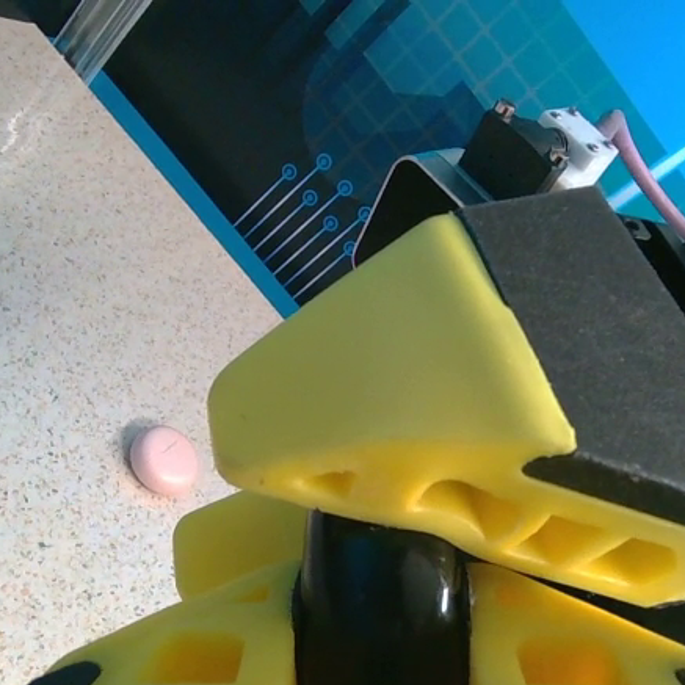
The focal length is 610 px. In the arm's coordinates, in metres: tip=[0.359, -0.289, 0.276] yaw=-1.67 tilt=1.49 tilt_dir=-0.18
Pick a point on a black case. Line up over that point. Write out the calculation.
Black case: at (380, 605)
Going straight down, the gripper lands at: (384, 599)
Offset right in the picture: about -0.016 m
Offset up in the picture: about -0.016 m
Picture right, in the arm's axes = (cos(yaw), sin(yaw)) = (cos(-1.67), sin(-1.67)) = (-0.099, -0.995)
Picture up, in the arm's axes = (-sin(yaw), cos(yaw)) = (0.995, -0.099)
Move = offset right * picture right + offset up * picture up = -0.016 * (-0.099, -0.995) + (-0.016) * (0.995, -0.099) = (-0.014, 0.018) m
Goal = tip + move = (0.359, -0.289) + (-0.014, 0.018) = (0.345, -0.271) m
Distance to move = sqrt((-0.014)^2 + 0.018^2) = 0.023 m
Lined up already (within 0.02 m)? 0.023 >= 0.02, so no
